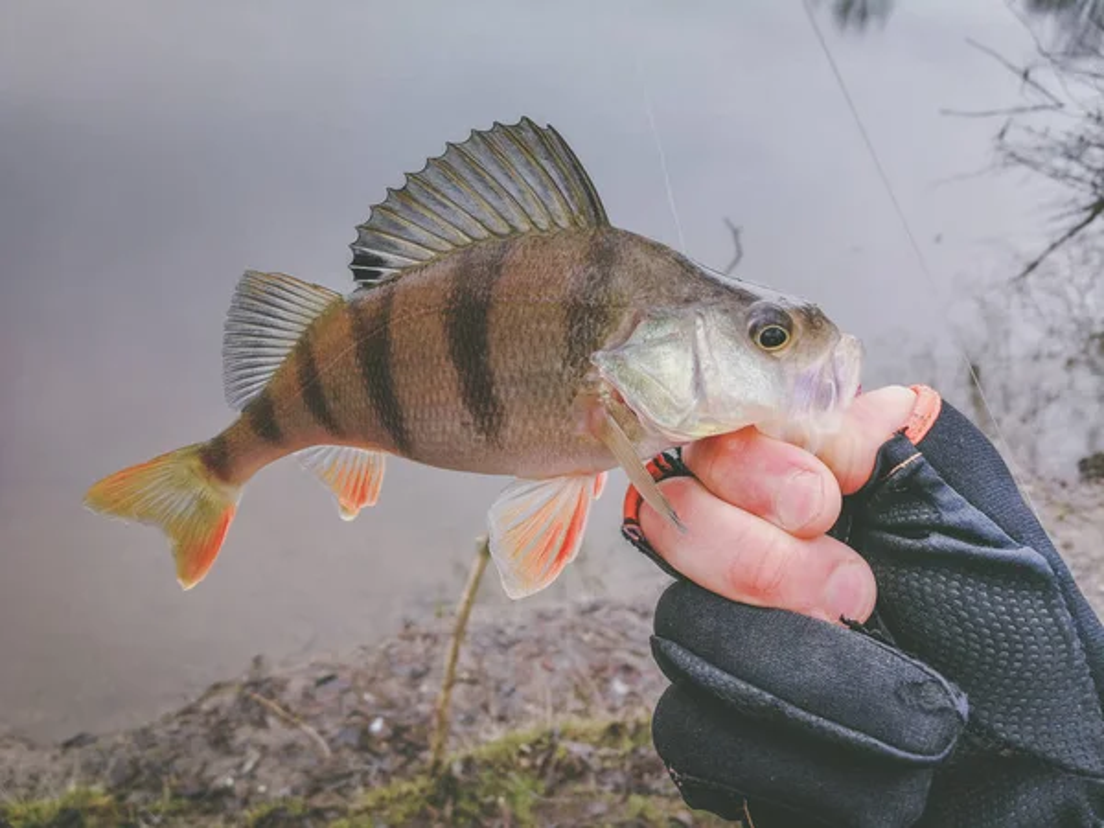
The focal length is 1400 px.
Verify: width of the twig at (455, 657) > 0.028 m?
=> nope
